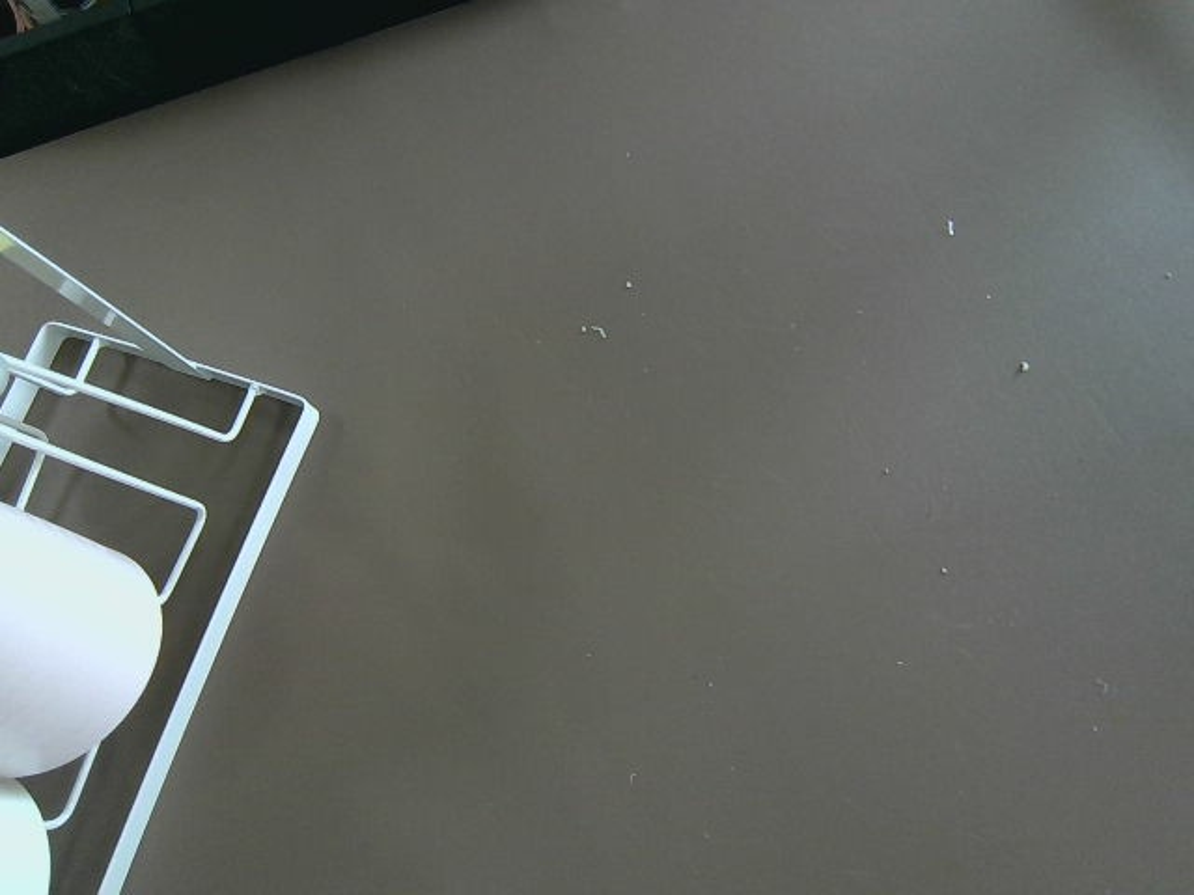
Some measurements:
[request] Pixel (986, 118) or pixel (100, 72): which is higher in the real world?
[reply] pixel (100, 72)
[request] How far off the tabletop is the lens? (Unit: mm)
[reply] 355 millimeters
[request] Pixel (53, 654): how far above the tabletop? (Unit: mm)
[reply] 121 millimeters
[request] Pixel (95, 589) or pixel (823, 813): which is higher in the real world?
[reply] pixel (95, 589)
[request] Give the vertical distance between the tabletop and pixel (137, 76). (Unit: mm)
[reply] 17 millimeters
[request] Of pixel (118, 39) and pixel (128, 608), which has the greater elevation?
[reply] pixel (128, 608)
